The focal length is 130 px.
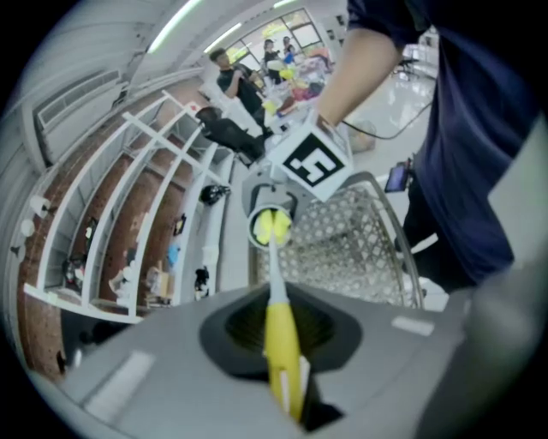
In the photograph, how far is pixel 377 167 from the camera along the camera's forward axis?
1.014 m

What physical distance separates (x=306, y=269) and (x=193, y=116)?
2787 mm

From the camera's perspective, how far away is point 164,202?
5.199 feet

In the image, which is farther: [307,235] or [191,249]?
[191,249]

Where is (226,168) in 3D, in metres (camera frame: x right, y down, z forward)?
(-0.909, -0.944, 2.228)

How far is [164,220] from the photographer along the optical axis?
153.0 cm

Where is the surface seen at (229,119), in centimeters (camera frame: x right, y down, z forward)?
(-32.4, -71.1, 76.0)

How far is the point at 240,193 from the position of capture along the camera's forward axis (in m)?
1.971

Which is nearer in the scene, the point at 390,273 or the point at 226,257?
the point at 390,273

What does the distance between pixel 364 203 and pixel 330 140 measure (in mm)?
423

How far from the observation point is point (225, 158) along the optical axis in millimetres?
2483

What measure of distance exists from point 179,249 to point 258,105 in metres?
1.856

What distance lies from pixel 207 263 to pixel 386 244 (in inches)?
66.83

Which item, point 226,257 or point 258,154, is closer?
point 258,154

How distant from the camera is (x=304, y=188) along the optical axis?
0.190 meters

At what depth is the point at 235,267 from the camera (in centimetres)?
146.6

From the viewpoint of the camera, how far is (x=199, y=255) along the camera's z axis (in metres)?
1.629
